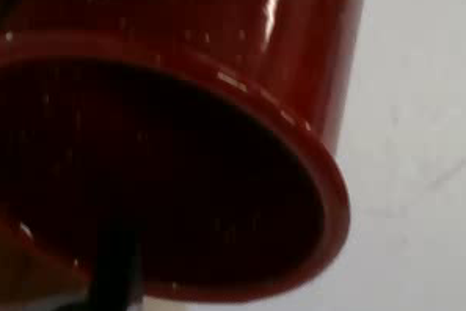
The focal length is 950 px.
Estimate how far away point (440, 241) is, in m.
0.33
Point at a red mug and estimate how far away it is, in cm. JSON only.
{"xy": [157, 88], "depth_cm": 27.8}
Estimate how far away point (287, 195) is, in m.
0.24
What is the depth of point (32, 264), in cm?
28.1
